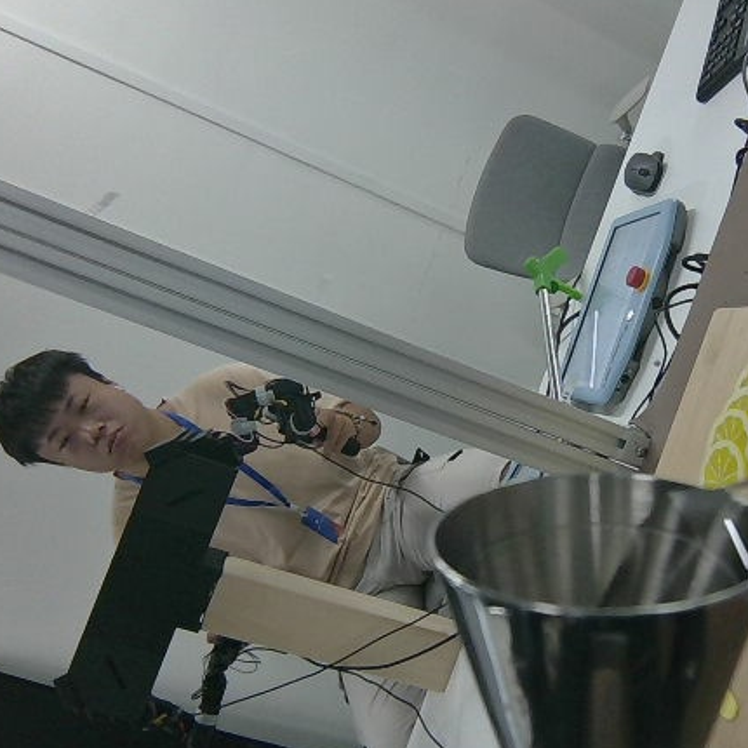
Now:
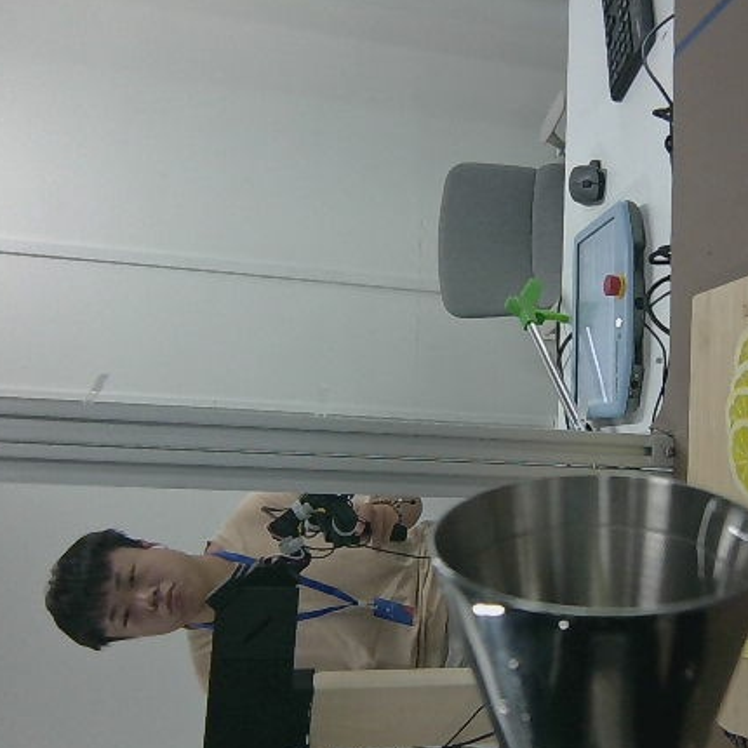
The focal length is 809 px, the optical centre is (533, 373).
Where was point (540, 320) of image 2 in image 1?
[553, 289]
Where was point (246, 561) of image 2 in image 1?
[193, 429]
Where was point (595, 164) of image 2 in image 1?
[658, 156]
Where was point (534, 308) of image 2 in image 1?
[551, 276]
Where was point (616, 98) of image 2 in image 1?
[701, 98]
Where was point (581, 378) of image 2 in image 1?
[575, 357]
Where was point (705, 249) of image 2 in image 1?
[742, 268]
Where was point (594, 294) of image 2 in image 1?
[614, 281]
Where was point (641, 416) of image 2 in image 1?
[621, 411]
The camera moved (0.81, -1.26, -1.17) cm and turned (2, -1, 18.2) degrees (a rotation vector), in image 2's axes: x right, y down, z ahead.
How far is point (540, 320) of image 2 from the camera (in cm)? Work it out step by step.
Match in image 1: (553, 289)
Lens distortion: small
Without the rotation = (553, 289) rotated by (-2, 1, -18.2) degrees = (544, 313)
Parallax in y = 313 - 320 = -7 px, too small to triangulate
Estimated depth ≈ 136.3 cm
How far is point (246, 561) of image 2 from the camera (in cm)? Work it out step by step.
Match in image 1: (193, 429)
Lens distortion: small
Without the rotation = (193, 429) rotated by (-2, 1, -18.2) degrees = (246, 558)
Parallax in y = 558 - 561 = -3 px, too small to triangulate
Estimated depth ≈ 167.8 cm
